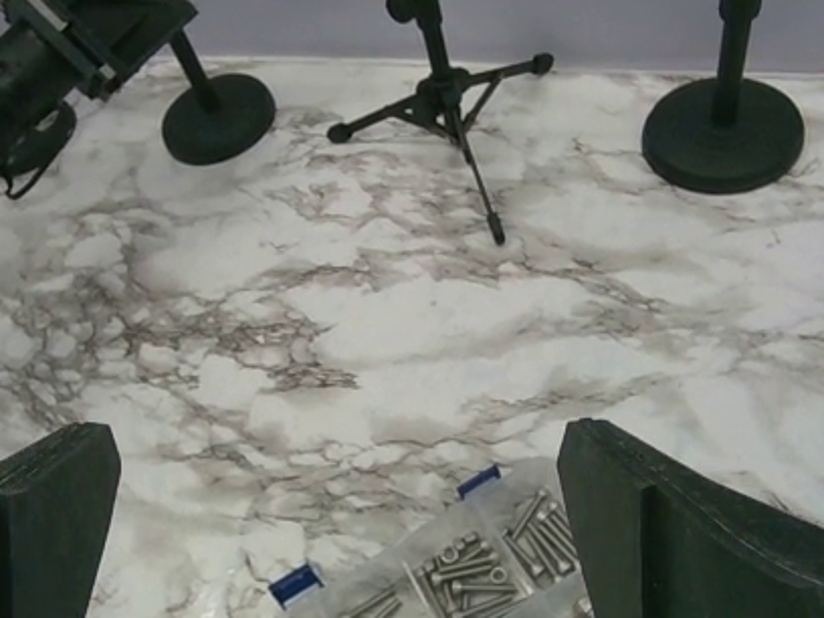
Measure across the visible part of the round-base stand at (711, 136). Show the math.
True size ≈ 10.8 cm
Edge pixels: (643, 136), (804, 136)
Apparent size = 804 − 643 = 161 px
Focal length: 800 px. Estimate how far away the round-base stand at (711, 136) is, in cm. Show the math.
Distance from the camera = focal length × true size / apparent size = 800 × 10.8 / 161 = 53.7 cm
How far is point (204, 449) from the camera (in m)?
0.548
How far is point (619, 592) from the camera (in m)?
0.118
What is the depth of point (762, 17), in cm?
58.3
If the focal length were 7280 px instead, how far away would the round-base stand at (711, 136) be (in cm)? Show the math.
Distance from the camera = focal length × true size / apparent size = 7280 × 10.8 / 161 = 488.3 cm
